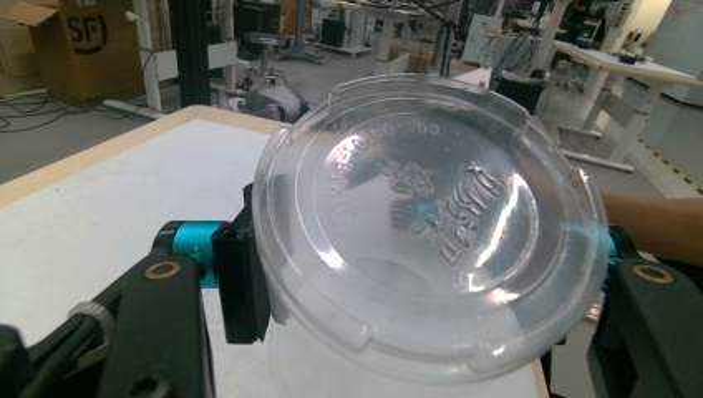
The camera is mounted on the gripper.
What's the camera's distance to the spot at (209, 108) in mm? 713 mm
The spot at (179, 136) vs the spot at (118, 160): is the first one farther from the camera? yep
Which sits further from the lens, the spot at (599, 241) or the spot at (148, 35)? the spot at (148, 35)
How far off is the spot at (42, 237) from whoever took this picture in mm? 323 mm
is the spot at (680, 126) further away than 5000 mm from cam nope
